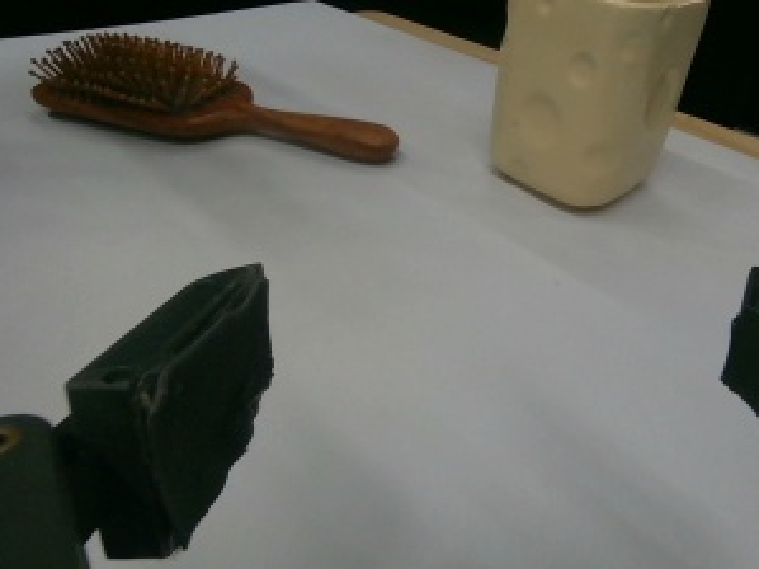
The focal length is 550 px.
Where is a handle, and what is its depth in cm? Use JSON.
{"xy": [359, 140], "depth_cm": 32.7}
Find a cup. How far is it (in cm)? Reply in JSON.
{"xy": [602, 31], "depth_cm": 24.9}
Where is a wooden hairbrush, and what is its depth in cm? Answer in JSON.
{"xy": [140, 82], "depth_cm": 33.7}
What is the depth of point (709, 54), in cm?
148.1
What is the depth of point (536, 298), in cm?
24.7
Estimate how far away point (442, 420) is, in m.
0.190
